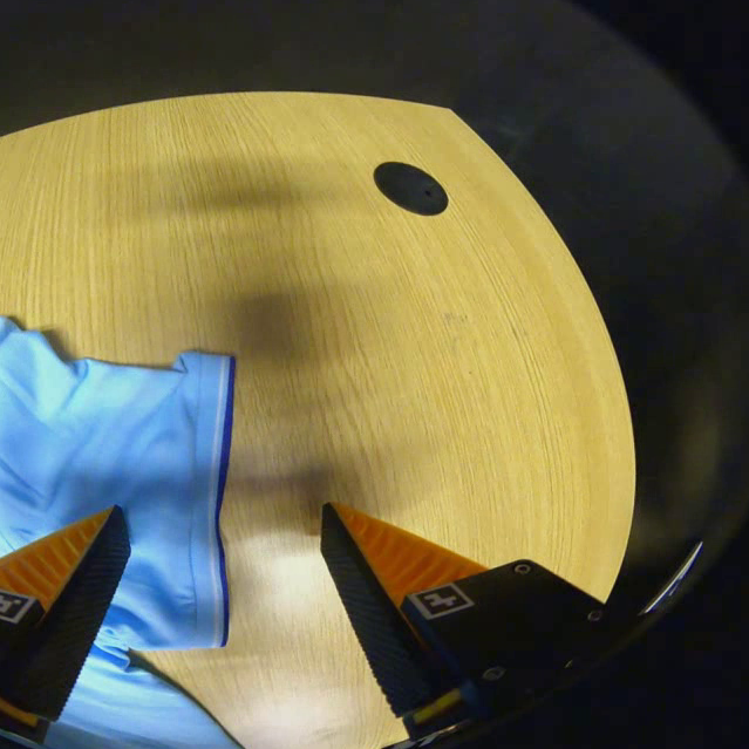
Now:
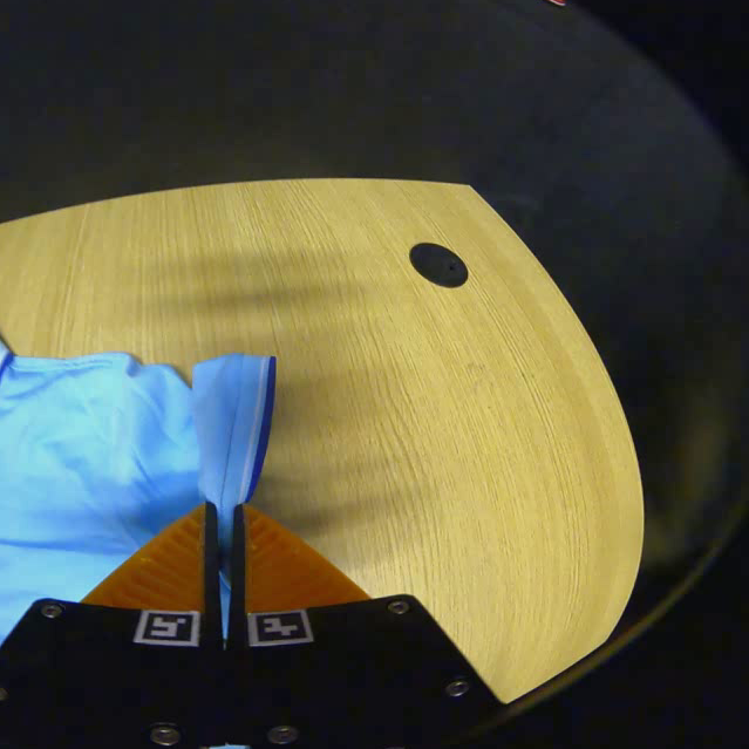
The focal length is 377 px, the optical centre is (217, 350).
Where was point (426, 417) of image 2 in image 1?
[387, 386]
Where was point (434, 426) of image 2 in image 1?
[398, 397]
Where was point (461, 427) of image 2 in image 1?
[434, 399]
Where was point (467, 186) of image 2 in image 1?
[445, 109]
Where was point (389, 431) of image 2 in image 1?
[337, 405]
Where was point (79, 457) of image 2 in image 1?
out of view
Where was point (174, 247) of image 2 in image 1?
[77, 174]
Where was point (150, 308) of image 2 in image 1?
[40, 250]
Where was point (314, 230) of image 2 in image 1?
[252, 145]
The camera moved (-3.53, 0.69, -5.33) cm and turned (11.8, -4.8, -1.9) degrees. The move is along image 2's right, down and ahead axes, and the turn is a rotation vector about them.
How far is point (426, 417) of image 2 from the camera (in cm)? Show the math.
Same point in image 1: (387, 386)
Lens distortion: too large to triangulate
Depth ~ 19.6 cm
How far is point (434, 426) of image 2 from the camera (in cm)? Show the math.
Same point in image 1: (398, 397)
Lens distortion: too large to triangulate
Depth ~ 19.2 cm
